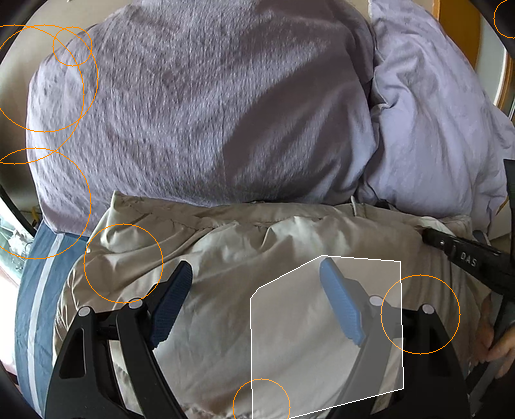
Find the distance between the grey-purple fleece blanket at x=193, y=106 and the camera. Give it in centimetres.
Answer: 17.6 cm.
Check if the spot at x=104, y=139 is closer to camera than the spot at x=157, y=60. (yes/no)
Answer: No.
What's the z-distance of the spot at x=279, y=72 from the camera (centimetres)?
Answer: 17.4 cm.
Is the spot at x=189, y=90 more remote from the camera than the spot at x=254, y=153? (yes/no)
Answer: No.
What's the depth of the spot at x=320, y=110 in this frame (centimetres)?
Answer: 20.8 cm.
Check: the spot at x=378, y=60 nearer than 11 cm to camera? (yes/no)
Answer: No.
